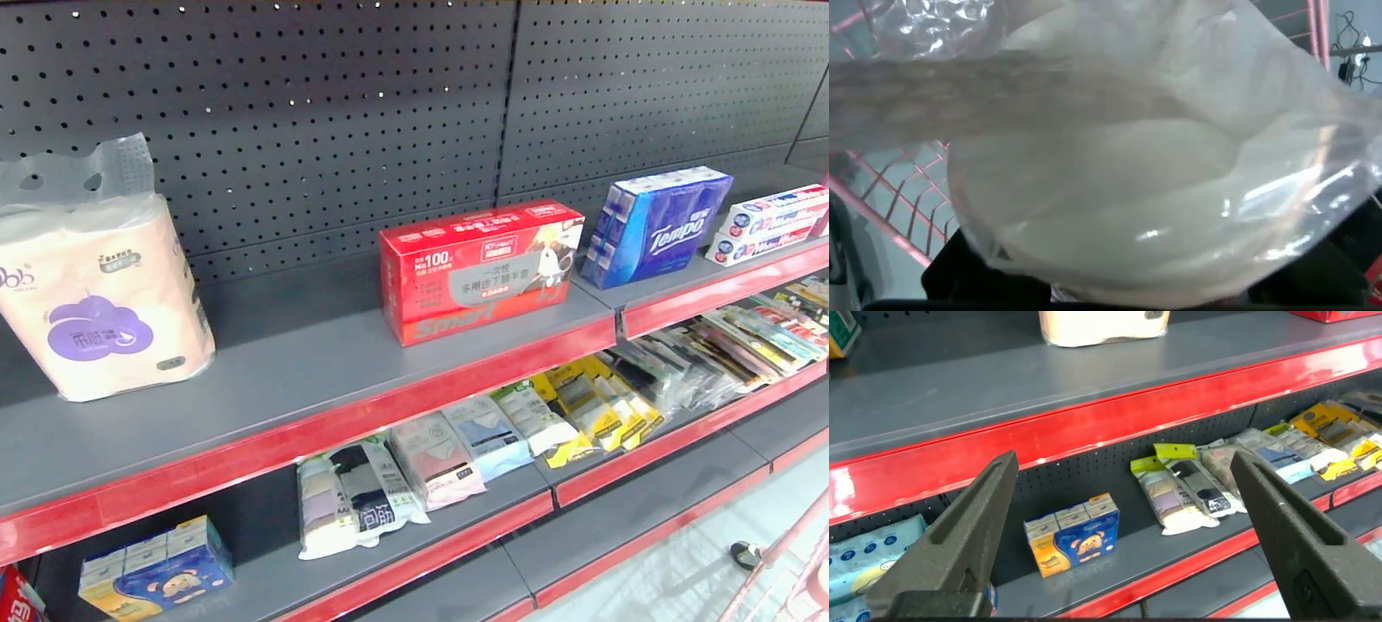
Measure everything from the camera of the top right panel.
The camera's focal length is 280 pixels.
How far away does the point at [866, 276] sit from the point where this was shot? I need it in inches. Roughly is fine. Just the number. 34
